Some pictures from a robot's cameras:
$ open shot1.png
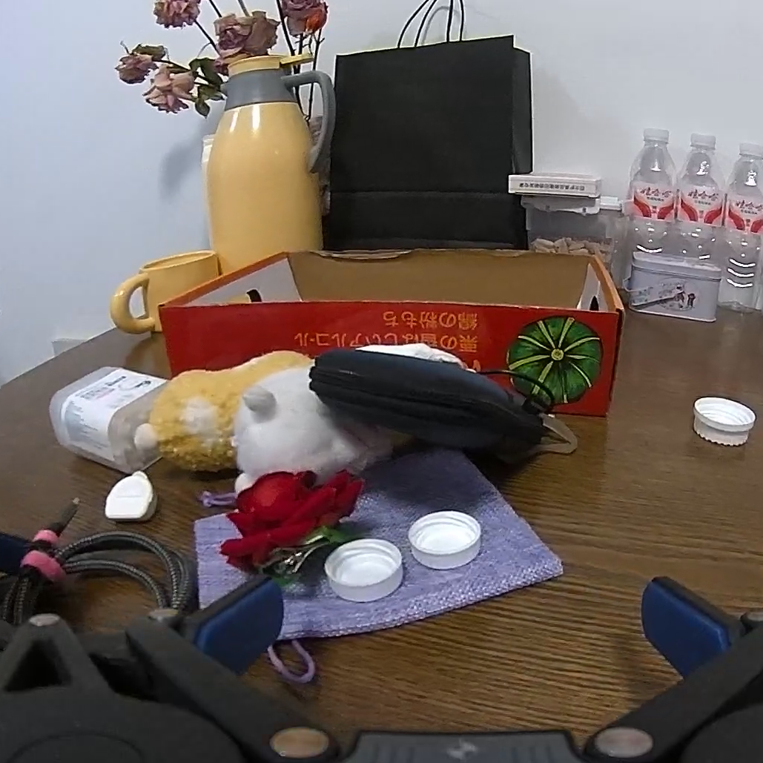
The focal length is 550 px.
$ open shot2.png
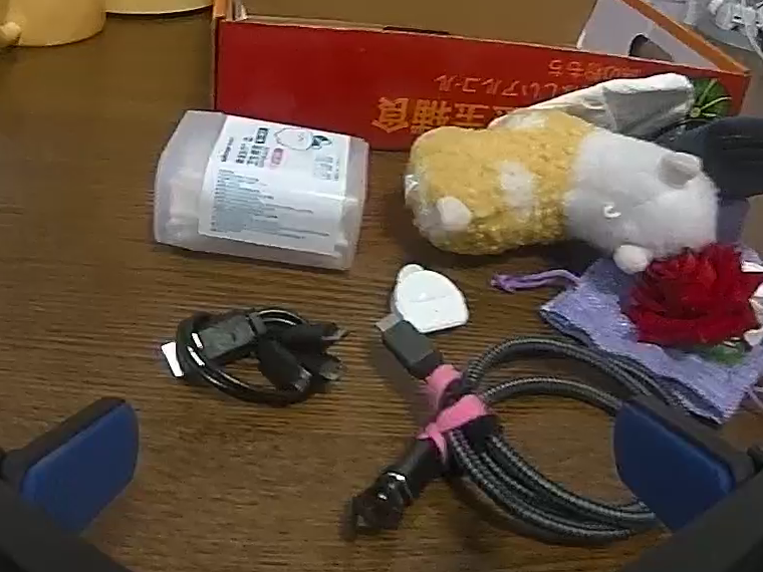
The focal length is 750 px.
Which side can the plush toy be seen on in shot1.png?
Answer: left
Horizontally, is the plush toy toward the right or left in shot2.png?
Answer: right
